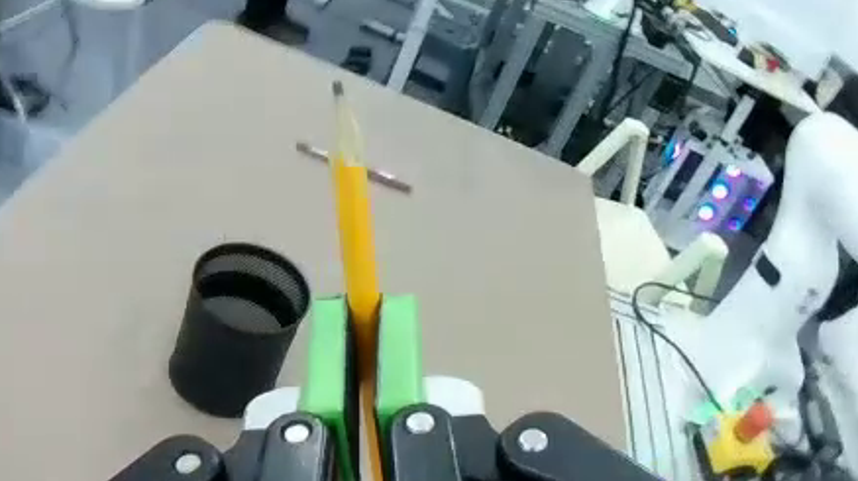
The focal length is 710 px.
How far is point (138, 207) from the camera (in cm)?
64.2
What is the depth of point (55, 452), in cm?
41.5
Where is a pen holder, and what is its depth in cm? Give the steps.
Position in the image: (248, 303)
Edges: (199, 408), (267, 251)
Size in pixels = sqrt((267 - 199)**2 + (408 - 251)**2) = 171 px
True size ~ 12.6 cm
Depth = focal length * true size / size in pixels = 710 * 12.6 / 171 = 52.3 cm
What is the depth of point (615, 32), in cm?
234.9
